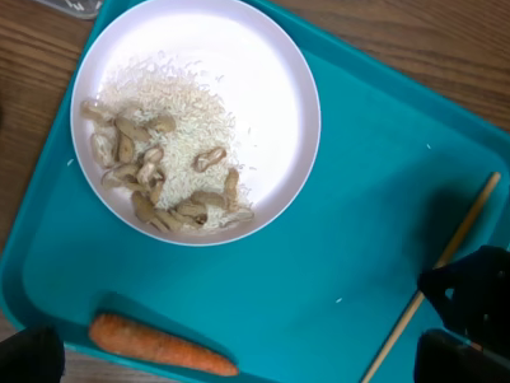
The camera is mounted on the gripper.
Would turning the camera to the left make the carrot drift toward the edge of the frame?
1: yes 2: no
Answer: 2: no
Would it be wrong to say the carrot is in the left half of the picture?
1: yes 2: no
Answer: 2: no
